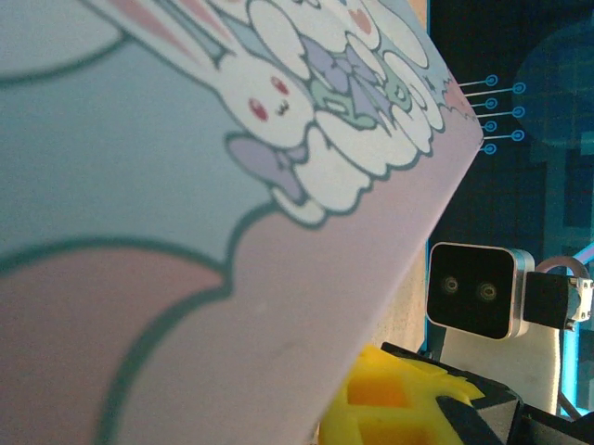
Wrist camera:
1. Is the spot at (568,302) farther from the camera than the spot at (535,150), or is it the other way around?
the spot at (535,150)
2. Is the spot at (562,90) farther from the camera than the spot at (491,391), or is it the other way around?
the spot at (562,90)
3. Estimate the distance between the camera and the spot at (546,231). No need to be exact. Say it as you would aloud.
fifty-six centimetres
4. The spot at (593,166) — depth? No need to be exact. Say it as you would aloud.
fifty-three centimetres
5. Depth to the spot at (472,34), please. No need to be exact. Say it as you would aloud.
sixty centimetres
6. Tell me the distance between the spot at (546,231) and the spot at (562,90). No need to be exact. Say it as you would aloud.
twenty-one centimetres
